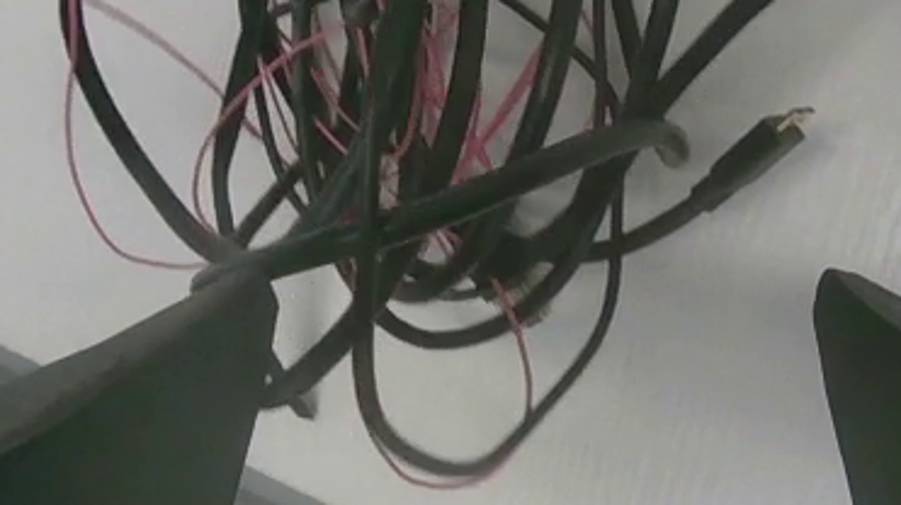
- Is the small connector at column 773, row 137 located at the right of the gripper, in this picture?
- Yes.
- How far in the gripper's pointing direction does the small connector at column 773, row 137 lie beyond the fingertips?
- It's 7.3 centimeters.
